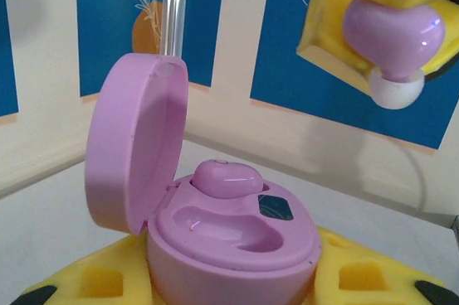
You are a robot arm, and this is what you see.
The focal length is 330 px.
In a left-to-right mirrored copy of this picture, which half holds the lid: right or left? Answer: right
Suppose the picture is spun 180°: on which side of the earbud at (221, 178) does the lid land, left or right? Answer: right
